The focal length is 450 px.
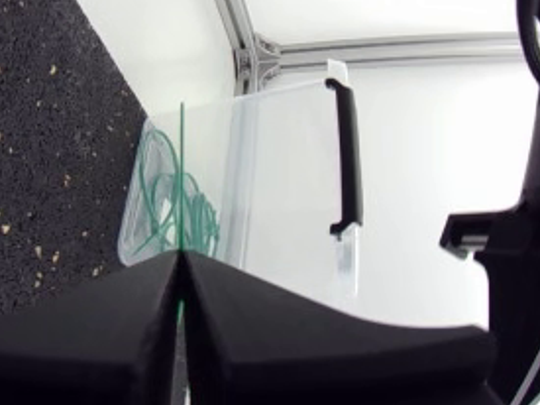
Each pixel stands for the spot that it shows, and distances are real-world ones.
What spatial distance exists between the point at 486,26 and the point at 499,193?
32.3 centimetres

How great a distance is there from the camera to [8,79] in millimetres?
205

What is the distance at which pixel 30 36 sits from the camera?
221mm

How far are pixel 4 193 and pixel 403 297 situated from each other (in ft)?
1.831

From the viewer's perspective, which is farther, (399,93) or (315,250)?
(399,93)

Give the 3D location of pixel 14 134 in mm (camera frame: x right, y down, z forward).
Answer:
(-138, -35, 213)

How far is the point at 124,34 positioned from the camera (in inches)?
14.16

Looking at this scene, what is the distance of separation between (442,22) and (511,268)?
708 mm

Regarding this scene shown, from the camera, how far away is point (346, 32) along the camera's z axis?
0.783 m

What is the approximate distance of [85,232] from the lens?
28.7cm

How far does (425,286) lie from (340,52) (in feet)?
1.451

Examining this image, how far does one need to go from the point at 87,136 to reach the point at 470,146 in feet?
2.089

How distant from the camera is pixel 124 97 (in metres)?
0.342

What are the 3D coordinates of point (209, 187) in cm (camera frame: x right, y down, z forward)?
(-4.6, -1.1, 33.4)

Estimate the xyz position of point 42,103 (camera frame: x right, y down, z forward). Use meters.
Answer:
(-0.135, -0.057, 0.236)

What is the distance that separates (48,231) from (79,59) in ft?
0.395

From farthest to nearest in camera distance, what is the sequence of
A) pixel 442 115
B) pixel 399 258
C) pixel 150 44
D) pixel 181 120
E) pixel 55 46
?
pixel 442 115
pixel 399 258
pixel 150 44
pixel 181 120
pixel 55 46

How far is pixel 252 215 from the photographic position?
1.023 ft

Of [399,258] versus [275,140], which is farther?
[399,258]

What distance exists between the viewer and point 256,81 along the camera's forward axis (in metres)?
0.789

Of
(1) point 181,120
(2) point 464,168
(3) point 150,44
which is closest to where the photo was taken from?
(1) point 181,120

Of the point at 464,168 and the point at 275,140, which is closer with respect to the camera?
the point at 275,140

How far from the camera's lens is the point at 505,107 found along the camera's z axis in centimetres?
73.1
